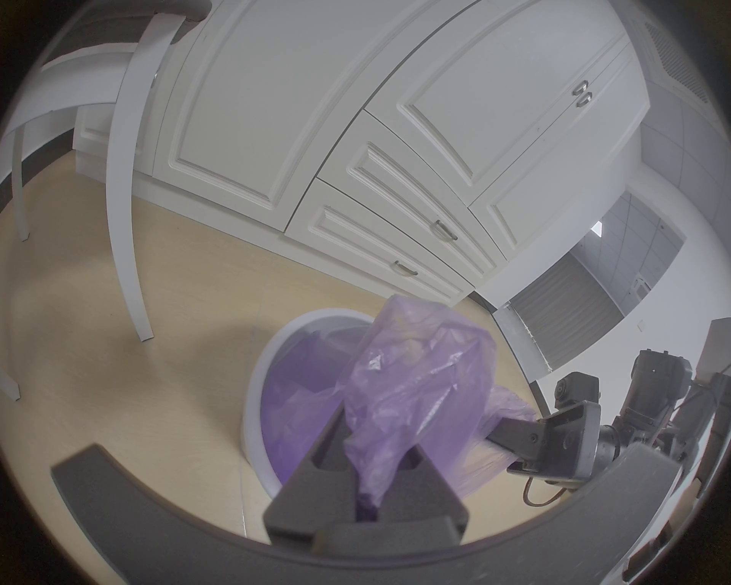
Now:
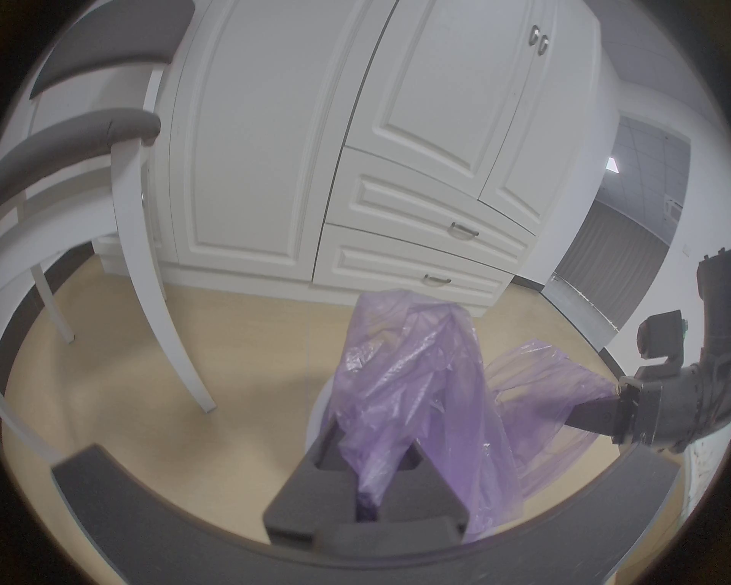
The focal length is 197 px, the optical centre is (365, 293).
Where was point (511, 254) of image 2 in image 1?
[479, 268]
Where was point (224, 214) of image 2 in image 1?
[217, 137]
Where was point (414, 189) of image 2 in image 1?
[413, 175]
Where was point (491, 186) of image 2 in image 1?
[484, 200]
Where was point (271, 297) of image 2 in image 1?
[237, 238]
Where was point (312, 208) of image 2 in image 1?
[309, 158]
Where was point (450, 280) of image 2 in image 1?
[417, 273]
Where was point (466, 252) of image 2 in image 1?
[440, 252]
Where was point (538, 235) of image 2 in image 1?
[509, 261]
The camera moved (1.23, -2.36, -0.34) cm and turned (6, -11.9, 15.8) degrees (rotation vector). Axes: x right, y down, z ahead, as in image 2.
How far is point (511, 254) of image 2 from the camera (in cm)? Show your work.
In image 1: (479, 268)
Lens distortion: too large to triangulate
Depth by eye: about 64.1 cm
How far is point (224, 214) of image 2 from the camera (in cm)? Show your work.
In image 1: (217, 137)
Lens distortion: too large to triangulate
Depth by eye: about 39.3 cm
